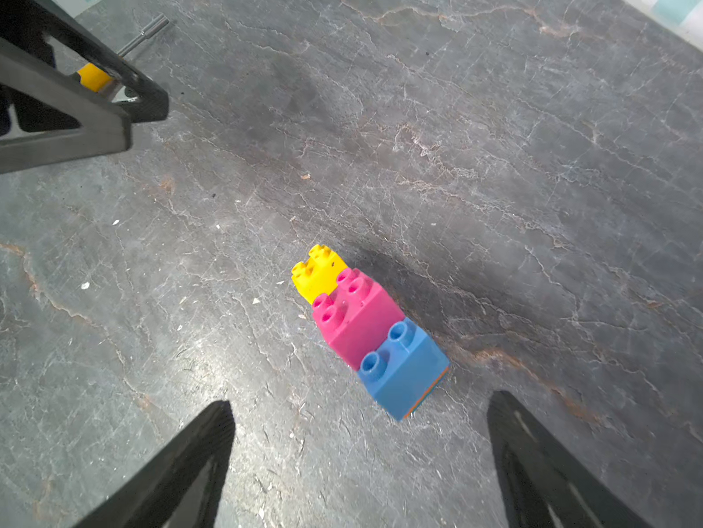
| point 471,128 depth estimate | 25.7 centimetres |
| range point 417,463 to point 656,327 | 18.3 centimetres |
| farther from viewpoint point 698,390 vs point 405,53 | Point 405,53 |
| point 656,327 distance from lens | 20.0 centimetres |
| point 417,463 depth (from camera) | 20.1 centimetres |
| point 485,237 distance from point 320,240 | 13.3 centimetres |
